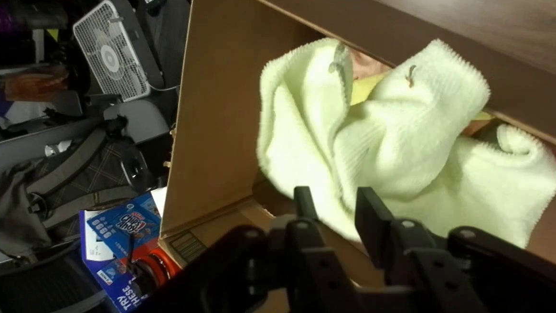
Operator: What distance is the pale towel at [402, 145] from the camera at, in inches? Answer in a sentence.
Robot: The pale towel at [402, 145] sits 7.0 inches from the camera.
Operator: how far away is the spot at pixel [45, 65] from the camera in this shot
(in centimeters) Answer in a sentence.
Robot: The spot at pixel [45, 65] has a depth from the camera of 237.6 centimeters.
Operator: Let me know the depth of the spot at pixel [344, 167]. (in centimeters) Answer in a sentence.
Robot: The estimated depth of the spot at pixel [344, 167] from the camera is 17.7 centimeters.
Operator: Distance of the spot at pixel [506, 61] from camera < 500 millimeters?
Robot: Yes
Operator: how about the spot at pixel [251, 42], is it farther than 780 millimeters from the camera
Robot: No
